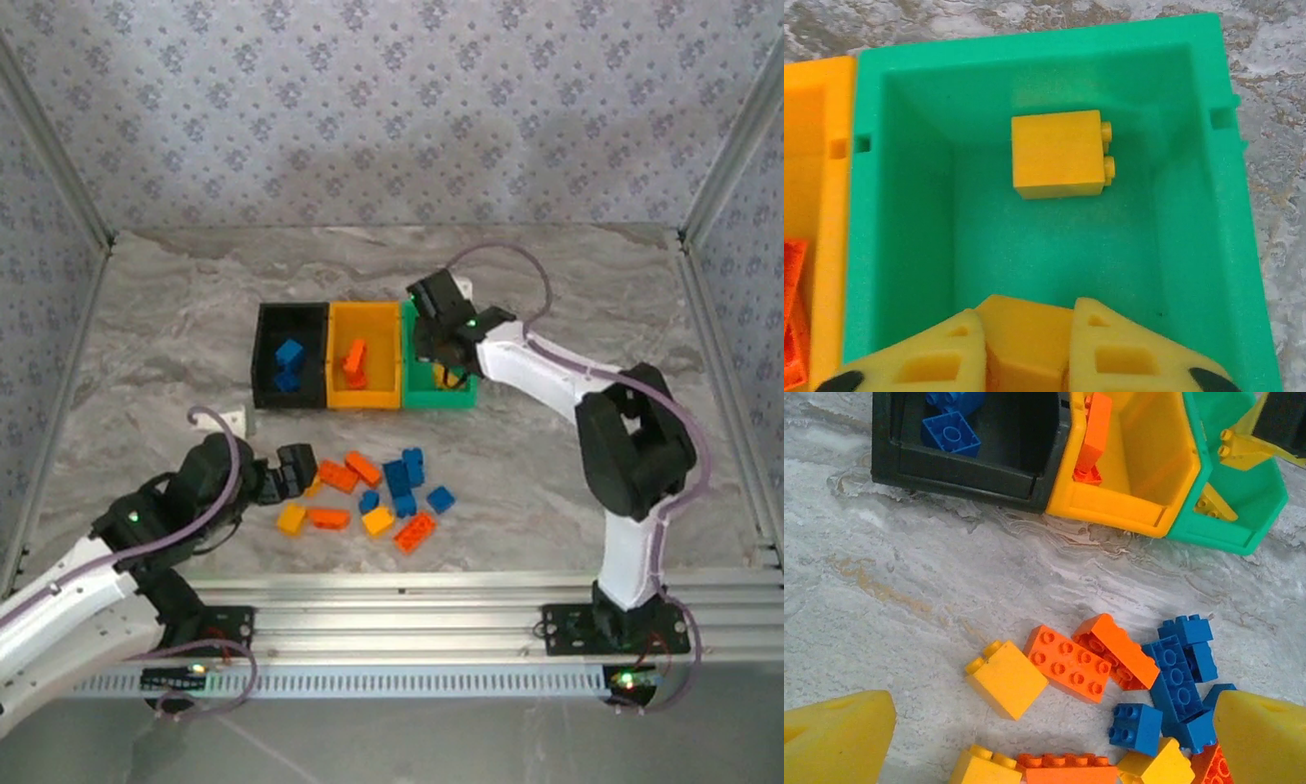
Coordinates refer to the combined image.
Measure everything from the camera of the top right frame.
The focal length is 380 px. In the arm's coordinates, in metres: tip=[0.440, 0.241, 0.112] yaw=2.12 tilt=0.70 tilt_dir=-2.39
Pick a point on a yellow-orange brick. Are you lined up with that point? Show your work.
Yellow-orange brick: pixel (1024, 335)
Going straight down, the gripper lands at: (1024, 328)
Offset right in the picture ≈ 0.002 m
Offset up in the picture ≈ 0.000 m
Picture right, in the arm's axes = (cos(yaw), sin(yaw)) = (cos(2.12), sin(2.12)) = (-0.522, 0.853)
Picture up, in the arm's axes = (-sin(yaw), cos(yaw)) = (-0.853, -0.522)
Move = offset right · picture right + offset up · picture up = 0.002 · (-0.522, 0.853) + 0.000 · (-0.853, -0.522) = (-0.001, 0.002) m
New position = tip + move = (0.440, 0.241) + (-0.001, 0.002) = (0.439, 0.243) m
Length of the move = √((-0.001)² + 0.002²) = 0.002 m
Lined up (within 0.02 m)? 0.002 < 0.02, so yes
